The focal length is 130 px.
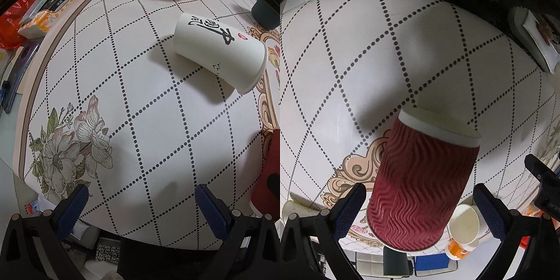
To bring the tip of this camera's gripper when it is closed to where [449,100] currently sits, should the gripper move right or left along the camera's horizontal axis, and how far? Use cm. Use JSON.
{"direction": "right", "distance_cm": 2.7}

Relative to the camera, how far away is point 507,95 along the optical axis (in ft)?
0.37

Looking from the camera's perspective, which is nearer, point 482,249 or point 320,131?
point 320,131

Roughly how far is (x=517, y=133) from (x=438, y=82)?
0.411 ft

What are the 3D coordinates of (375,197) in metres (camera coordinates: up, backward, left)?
(-0.044, -0.091, 0.033)

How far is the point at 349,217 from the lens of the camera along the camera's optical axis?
74mm

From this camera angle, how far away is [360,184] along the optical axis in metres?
0.10

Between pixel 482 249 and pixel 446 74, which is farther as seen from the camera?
pixel 482 249

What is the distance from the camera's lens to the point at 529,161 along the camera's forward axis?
124mm

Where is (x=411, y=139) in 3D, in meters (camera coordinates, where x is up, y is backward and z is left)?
(0.000, -0.079, 0.005)

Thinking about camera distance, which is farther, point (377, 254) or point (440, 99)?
point (377, 254)

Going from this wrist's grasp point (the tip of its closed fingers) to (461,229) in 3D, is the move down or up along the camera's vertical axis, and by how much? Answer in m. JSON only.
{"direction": "down", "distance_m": 0.118}

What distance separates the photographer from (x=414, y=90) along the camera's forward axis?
0.344 feet

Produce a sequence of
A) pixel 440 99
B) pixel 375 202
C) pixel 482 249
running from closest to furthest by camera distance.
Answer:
1. pixel 375 202
2. pixel 440 99
3. pixel 482 249

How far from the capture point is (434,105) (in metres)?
0.11

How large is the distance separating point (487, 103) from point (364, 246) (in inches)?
19.68

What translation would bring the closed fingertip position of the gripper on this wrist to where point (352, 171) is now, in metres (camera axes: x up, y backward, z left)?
(0.005, -0.013, 0.080)

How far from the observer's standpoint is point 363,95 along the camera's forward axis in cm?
10.1

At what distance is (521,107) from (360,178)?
0.21m

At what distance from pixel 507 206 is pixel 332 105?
395 millimetres

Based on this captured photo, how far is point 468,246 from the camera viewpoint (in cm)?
25.3

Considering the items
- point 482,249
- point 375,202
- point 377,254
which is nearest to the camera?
point 375,202

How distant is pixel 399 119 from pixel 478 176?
14.0cm

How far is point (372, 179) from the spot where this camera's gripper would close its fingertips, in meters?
0.06

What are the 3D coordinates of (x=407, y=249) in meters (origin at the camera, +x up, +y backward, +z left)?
(-0.094, -0.085, 0.011)

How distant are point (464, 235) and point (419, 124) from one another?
214mm

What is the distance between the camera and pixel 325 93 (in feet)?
0.30
